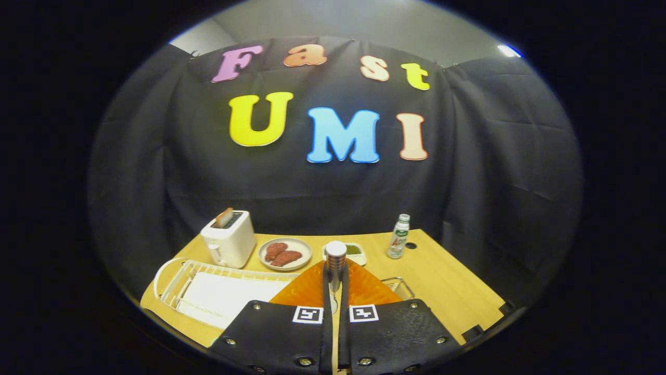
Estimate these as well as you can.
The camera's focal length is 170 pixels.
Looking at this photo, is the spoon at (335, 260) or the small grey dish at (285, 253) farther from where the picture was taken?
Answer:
small grey dish
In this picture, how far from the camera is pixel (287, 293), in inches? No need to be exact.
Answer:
3
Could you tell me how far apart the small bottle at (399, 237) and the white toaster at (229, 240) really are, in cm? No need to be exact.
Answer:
54
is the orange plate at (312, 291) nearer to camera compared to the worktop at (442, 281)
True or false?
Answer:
true
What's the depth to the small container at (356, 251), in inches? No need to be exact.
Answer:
24
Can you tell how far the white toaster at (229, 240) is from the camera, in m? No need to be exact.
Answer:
0.41
